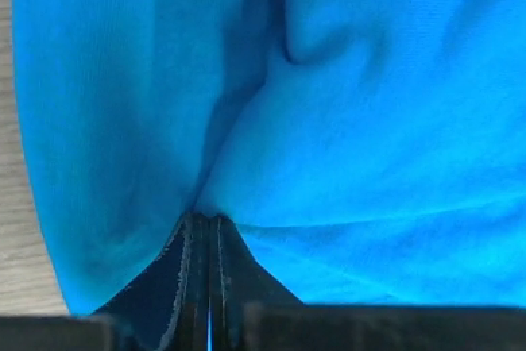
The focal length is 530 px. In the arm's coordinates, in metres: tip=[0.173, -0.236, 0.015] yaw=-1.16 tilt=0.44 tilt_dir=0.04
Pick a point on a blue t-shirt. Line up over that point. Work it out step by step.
Blue t-shirt: pixel (393, 107)
Going straight down, the gripper lands at: (205, 227)
Error right in the picture ≈ 0.046 m
Error up in the picture ≈ 0.036 m
Picture right, in the arm's axes = (cos(yaw), sin(yaw)) = (cos(-1.16), sin(-1.16)) = (0.399, -0.917)
Picture up, in the arm's axes = (-sin(yaw), cos(yaw)) = (0.917, 0.399)
Move = error right × picture right + error up × picture up = 0.046 × (0.399, -0.917) + 0.036 × (0.917, 0.399) = (0.051, -0.028) m
Goal = tip + move = (0.173, -0.236) + (0.051, -0.028) = (0.224, -0.264) m
Distance to move = √(0.051² + (-0.028)²) = 0.058 m
Lined up before the move (within 0.02 m)? 0.058 ≥ 0.02, so no
